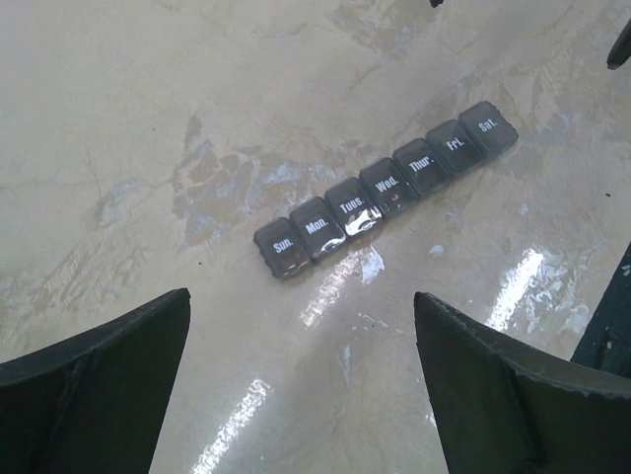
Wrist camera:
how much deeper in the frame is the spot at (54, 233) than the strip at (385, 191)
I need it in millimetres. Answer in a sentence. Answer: That's about 41 millimeters.
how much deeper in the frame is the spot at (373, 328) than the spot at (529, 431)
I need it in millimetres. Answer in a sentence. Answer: That's about 195 millimeters.
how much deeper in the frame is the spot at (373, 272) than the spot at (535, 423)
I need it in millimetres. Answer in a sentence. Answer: That's about 208 millimeters.
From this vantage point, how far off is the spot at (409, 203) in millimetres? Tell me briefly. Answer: Close to 266 millimeters.
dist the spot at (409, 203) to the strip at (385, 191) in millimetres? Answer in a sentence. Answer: It's about 19 millimeters.
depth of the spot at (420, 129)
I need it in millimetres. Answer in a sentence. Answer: It's 303 millimeters away.
